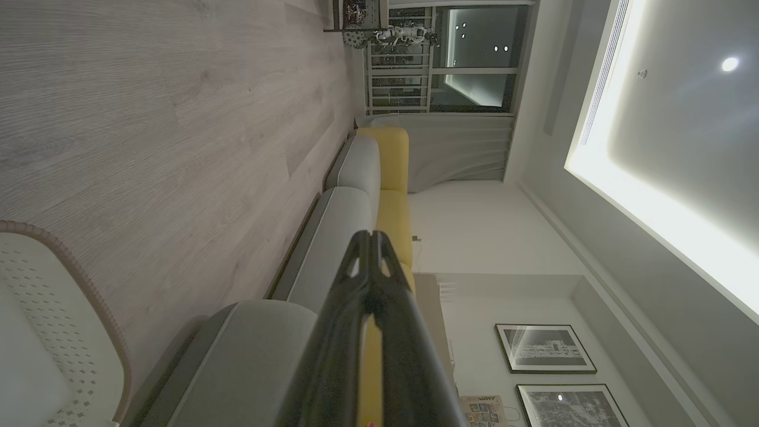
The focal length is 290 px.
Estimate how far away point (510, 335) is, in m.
2.343
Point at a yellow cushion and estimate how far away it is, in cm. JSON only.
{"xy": [391, 137], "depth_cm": 308.1}
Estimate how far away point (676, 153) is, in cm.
225.8
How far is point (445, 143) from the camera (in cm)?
391.1
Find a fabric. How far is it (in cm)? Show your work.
Pixel: (459, 144)
Edges: (441, 113), (441, 181)
Size in the image = 181 - 113 = 68 px
Real size ≈ 91.6 cm
Distance from the camera = focal length · real size / size in the image = 290 · 91.6 / 68 = 390.6 cm
